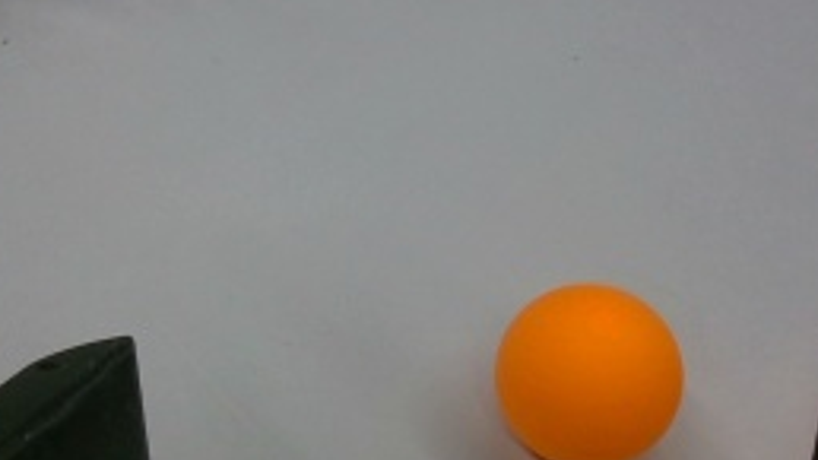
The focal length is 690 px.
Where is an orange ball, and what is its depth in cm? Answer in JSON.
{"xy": [588, 356], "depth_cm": 13.5}
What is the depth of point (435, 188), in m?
0.214
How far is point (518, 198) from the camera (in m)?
0.214
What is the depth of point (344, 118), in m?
0.233
